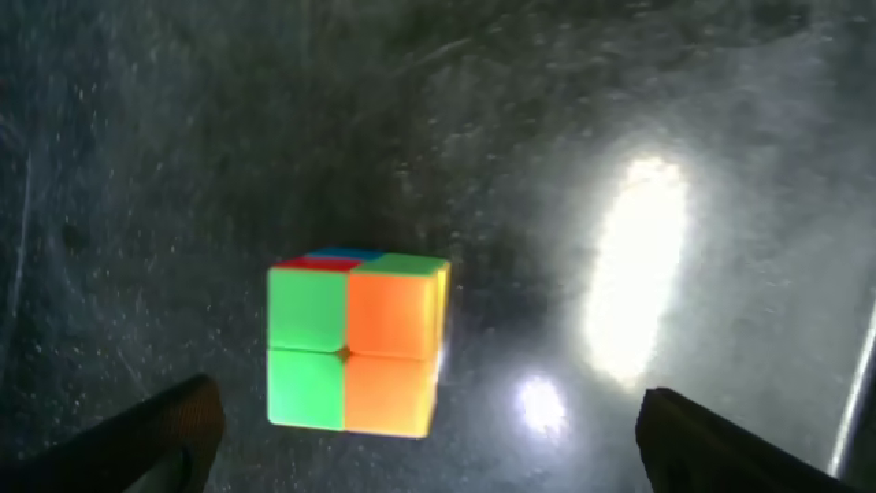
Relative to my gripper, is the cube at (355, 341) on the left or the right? left
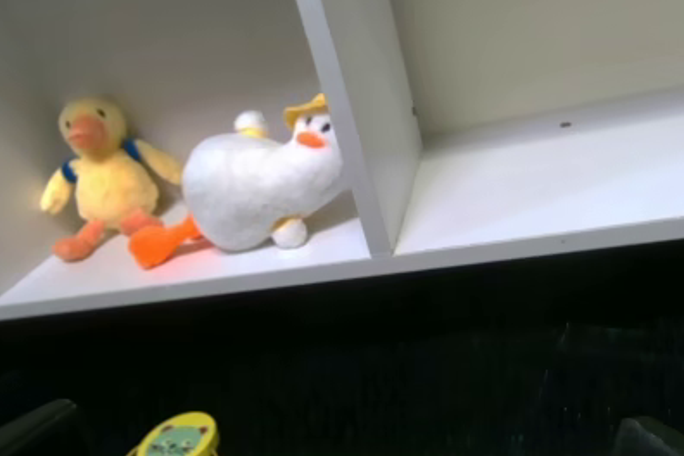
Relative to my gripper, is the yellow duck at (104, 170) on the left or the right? left
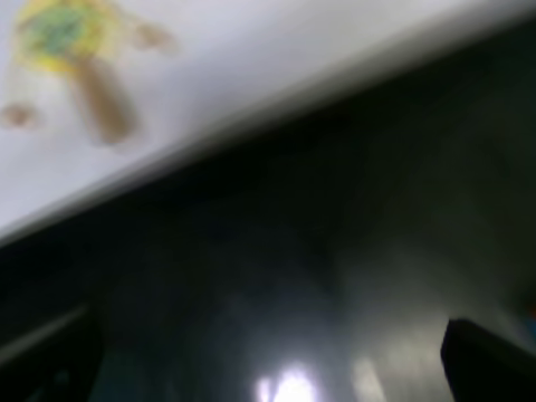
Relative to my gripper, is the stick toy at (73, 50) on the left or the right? left
